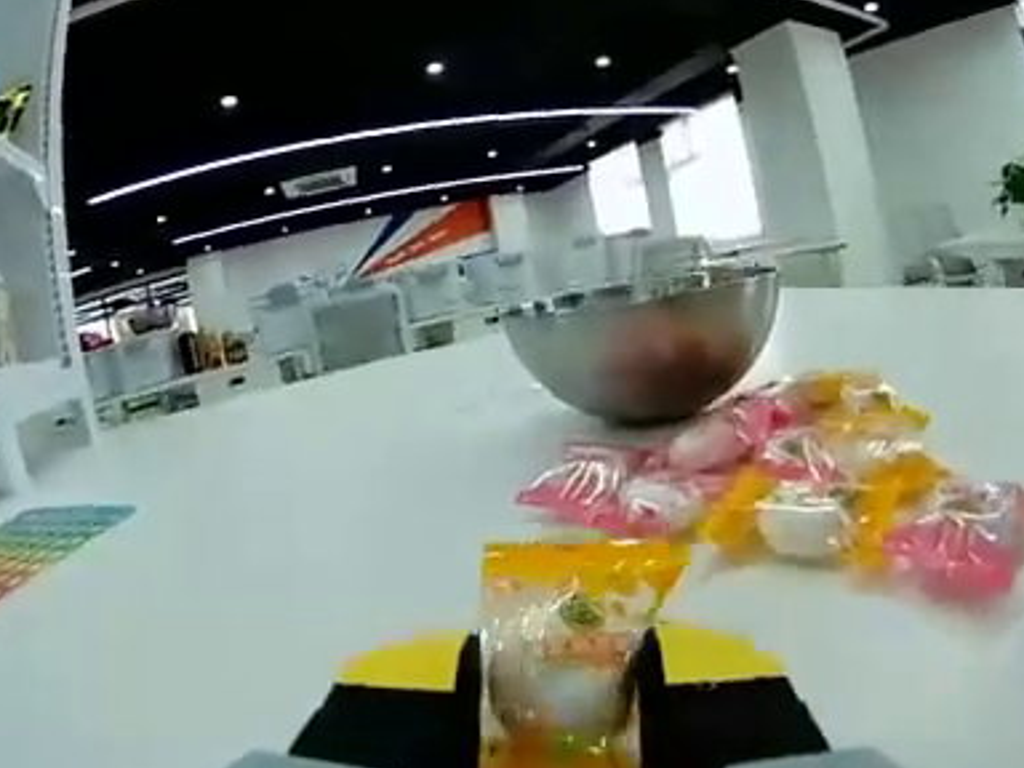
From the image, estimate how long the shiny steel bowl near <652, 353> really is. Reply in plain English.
The overall length of the shiny steel bowl near <652, 353> works out to 15.1 cm.
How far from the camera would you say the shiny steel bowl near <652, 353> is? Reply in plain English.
The shiny steel bowl near <652, 353> lies at roughly 31.3 cm from the camera.
